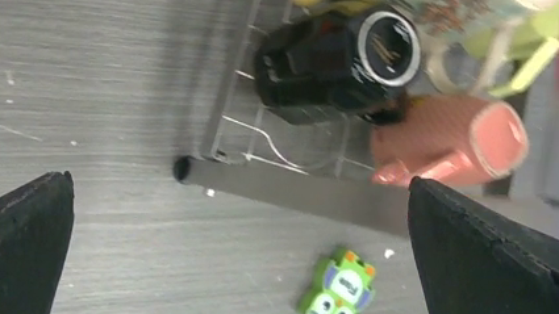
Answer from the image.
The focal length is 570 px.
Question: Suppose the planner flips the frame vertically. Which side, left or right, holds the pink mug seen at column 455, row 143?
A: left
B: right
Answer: B

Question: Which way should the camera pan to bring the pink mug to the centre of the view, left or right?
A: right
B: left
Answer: A

